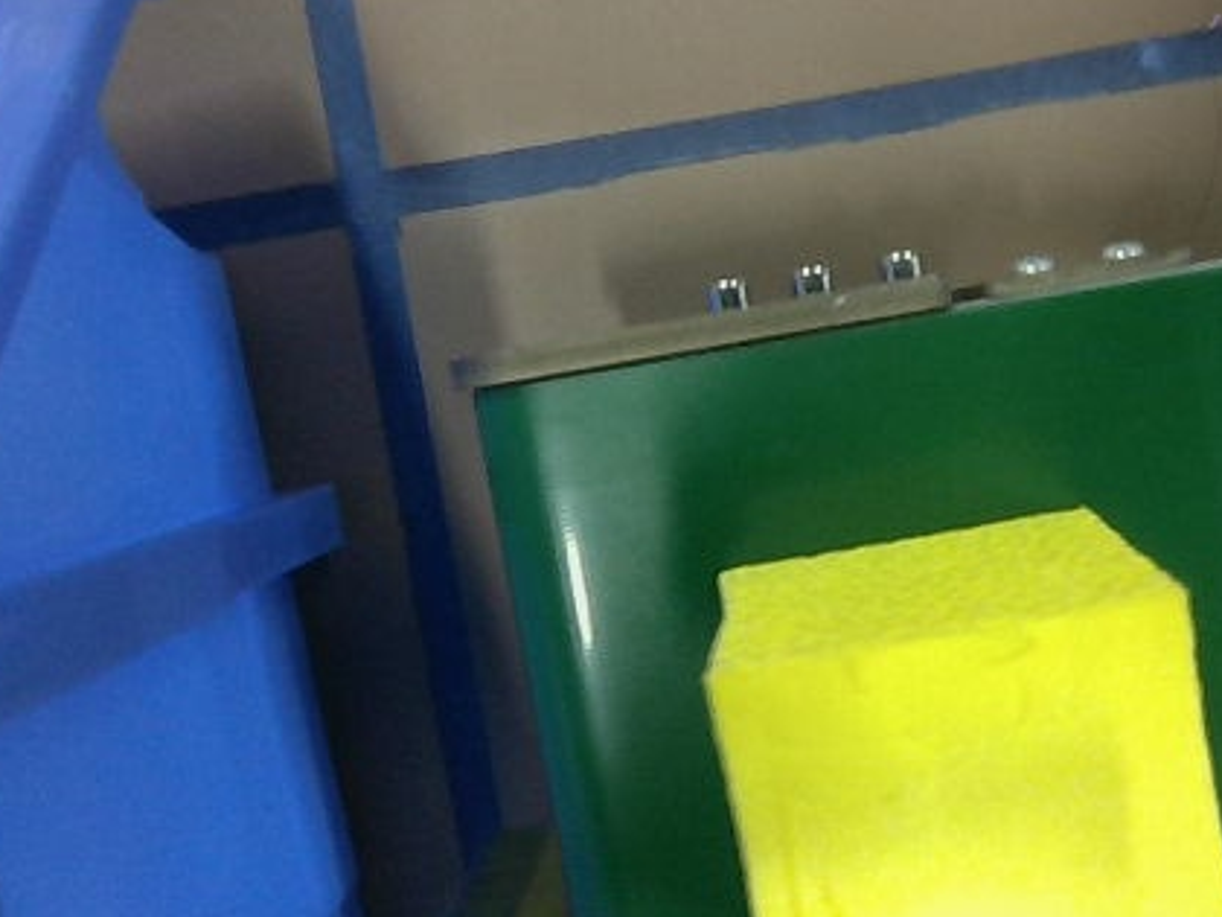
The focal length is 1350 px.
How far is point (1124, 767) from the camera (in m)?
0.174
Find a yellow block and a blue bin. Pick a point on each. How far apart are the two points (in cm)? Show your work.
Yellow block: at (958, 714), depth ≈ 17.4 cm
Blue bin: at (106, 851), depth ≈ 19.1 cm
Offset in the image plane ≈ 12.1 cm
Depth offset = 19.1 - 17.4 = 1.7 cm
Distance = sqrt(offset in the image plane^2 + depth offset^2) = sqrt(12.1^2 + 1.7^2) = 12.2 cm
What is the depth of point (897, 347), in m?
0.210
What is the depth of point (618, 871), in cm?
21.8
